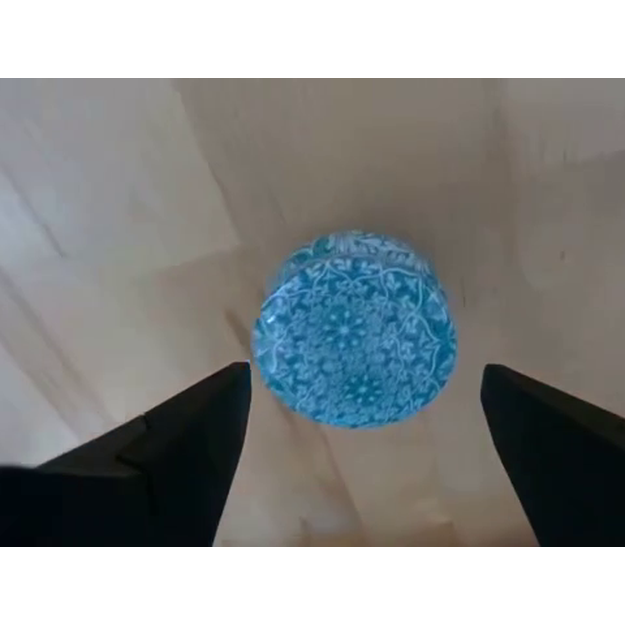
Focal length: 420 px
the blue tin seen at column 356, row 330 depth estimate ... 11.4 centimetres
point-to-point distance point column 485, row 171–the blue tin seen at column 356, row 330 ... 6.7 centimetres
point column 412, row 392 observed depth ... 12.1 centimetres
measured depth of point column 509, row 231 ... 13.8 centimetres
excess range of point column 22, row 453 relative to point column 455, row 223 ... 8.1 centimetres
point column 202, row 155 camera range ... 13.6 centimetres
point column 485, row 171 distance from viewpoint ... 13.0 centimetres
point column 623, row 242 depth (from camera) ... 13.6 centimetres
